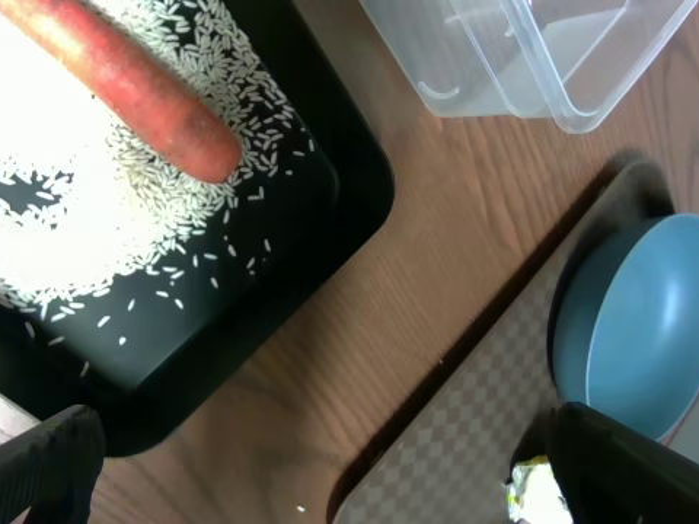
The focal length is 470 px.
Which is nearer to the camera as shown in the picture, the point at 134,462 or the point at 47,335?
the point at 47,335

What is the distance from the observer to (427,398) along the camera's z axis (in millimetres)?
336

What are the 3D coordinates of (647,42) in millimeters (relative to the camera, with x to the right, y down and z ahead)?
(145, -107, 237)

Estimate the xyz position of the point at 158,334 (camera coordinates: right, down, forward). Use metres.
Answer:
(-0.095, 0.035, 0.228)

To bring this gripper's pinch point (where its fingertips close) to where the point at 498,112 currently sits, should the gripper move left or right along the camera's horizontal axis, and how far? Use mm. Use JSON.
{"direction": "right", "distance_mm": 81}

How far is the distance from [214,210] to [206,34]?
0.266 feet

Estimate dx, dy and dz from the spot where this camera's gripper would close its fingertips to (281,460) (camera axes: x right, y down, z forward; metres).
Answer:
(-0.036, 0.086, 0.188)

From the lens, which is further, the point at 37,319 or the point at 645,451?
the point at 37,319

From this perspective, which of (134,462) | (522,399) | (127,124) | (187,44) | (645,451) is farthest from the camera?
(522,399)

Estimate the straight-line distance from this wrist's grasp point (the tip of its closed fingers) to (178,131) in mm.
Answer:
143

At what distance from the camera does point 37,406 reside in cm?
17.3

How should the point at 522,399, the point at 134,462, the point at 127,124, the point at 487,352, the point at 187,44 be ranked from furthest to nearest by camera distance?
the point at 522,399
the point at 487,352
the point at 134,462
the point at 187,44
the point at 127,124

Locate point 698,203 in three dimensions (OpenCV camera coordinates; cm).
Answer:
(34.5, -5.9, 48.3)

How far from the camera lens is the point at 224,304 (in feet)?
0.798

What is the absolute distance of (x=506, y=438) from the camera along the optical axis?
1.239ft

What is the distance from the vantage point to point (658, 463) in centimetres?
7.0

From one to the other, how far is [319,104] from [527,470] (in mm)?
323

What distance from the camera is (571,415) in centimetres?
9.1

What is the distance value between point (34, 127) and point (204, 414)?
0.526 ft

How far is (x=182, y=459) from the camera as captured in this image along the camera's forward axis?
24.9 centimetres

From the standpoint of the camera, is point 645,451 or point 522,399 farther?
point 522,399

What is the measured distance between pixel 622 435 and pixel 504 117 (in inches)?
11.11

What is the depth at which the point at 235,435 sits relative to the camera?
0.263 meters

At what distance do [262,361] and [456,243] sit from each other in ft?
0.493

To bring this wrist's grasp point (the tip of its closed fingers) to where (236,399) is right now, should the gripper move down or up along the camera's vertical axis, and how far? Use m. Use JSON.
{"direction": "down", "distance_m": 0.042}

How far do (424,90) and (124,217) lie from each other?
7.01 inches

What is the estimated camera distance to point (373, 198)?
246 millimetres
